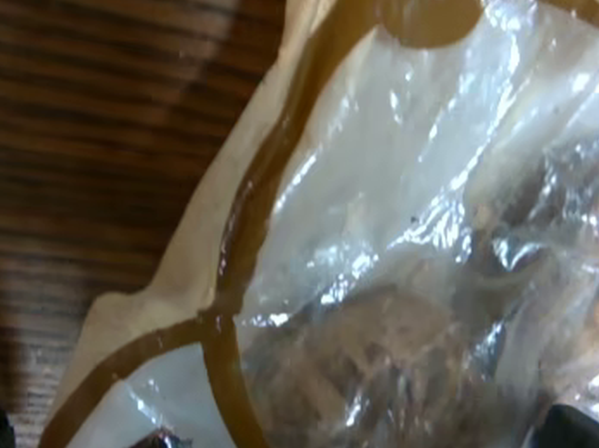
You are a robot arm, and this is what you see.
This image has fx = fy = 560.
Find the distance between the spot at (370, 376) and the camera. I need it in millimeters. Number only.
83

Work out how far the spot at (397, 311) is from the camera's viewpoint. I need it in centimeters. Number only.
8.5

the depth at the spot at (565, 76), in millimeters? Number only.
85

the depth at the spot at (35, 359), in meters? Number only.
0.096

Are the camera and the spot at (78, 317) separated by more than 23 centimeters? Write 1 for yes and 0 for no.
0

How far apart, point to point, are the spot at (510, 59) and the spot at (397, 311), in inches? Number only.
1.6

